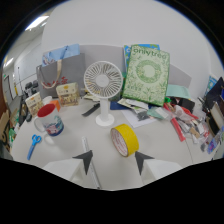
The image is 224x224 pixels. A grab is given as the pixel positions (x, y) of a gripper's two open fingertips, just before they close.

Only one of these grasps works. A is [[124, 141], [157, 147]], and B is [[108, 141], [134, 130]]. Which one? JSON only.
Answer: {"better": "B", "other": "finger_hits_object"}

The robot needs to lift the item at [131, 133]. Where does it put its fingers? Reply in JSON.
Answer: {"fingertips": [[108, 143], [139, 135]]}

